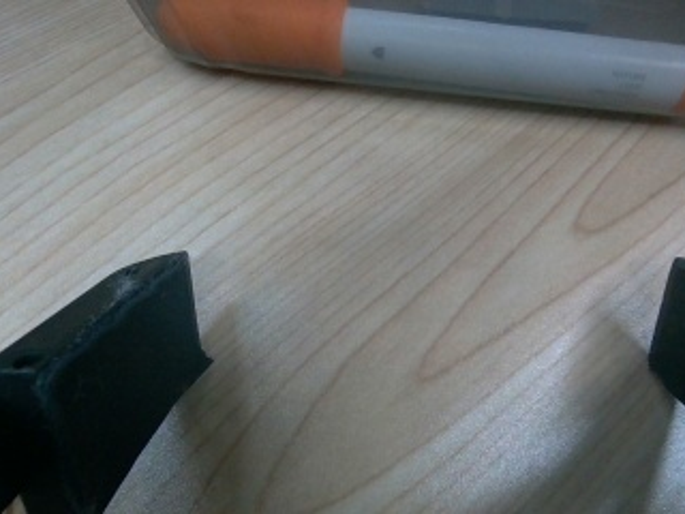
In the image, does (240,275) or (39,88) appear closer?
(240,275)

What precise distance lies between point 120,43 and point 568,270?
0.138m

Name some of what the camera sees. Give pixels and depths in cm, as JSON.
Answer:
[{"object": "orange-capped marker", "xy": [463, 50], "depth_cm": 10.9}]

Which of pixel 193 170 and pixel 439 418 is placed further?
pixel 193 170

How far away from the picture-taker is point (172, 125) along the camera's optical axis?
0.126m

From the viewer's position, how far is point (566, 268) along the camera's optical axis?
0.103 m

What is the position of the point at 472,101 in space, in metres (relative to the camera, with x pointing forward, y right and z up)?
(0.124, 0.035, 0.042)

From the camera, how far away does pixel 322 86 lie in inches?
5.08

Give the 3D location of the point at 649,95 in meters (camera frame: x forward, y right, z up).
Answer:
(0.107, 0.075, 0.040)

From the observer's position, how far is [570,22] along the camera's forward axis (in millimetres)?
103

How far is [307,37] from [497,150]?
2.18 inches

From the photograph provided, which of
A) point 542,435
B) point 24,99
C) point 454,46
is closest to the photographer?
point 542,435

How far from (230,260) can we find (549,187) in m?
0.079

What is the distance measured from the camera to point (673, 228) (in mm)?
105

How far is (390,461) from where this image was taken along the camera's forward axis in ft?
0.291

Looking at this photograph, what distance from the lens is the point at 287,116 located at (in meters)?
0.125

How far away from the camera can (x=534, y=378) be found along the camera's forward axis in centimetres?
9.3

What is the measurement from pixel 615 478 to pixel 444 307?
4.6 cm
